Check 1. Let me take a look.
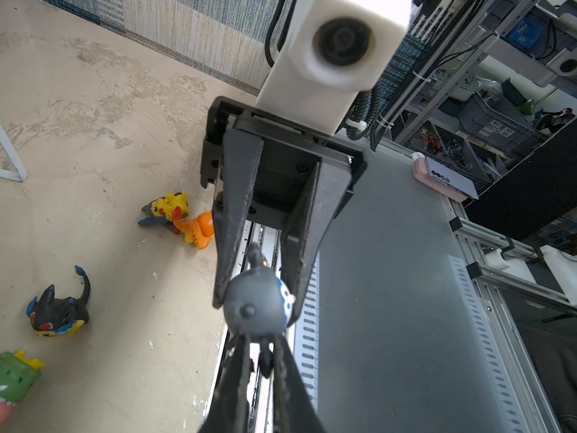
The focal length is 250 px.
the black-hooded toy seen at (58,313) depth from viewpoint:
216 mm
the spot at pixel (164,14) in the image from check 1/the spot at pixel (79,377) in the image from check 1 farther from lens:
the spot at pixel (164,14) in the image from check 1
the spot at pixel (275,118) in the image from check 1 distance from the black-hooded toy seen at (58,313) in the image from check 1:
264 mm
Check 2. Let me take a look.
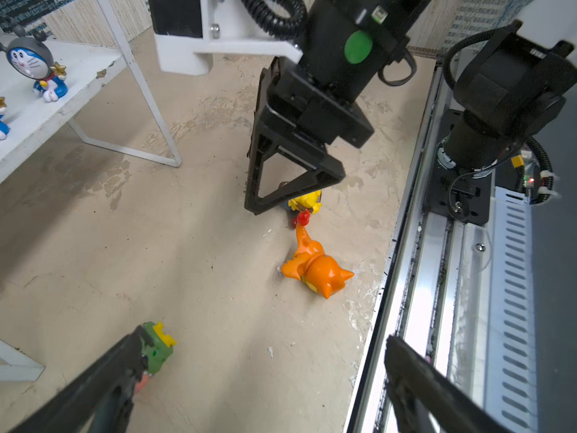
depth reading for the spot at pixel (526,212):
341 mm
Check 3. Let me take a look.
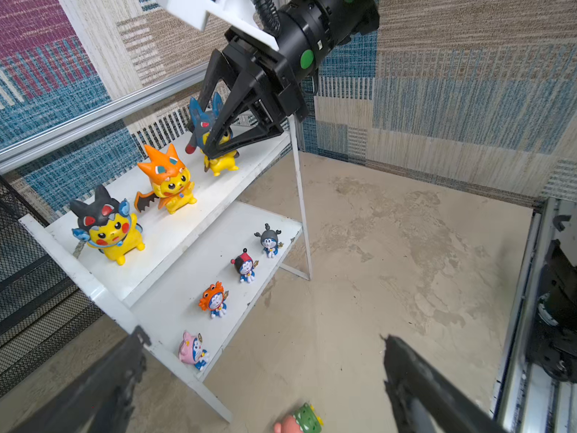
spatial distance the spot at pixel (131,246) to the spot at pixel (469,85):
746 mm
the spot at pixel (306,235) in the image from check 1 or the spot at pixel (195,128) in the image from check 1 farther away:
the spot at pixel (195,128) in the image from check 1
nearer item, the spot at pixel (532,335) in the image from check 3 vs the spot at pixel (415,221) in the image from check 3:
the spot at pixel (532,335) in the image from check 3
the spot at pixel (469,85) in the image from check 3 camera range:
604 mm
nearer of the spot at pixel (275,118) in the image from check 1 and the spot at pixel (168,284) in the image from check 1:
the spot at pixel (275,118) in the image from check 1
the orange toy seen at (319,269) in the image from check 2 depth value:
259 mm
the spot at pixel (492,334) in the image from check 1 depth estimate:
536 mm
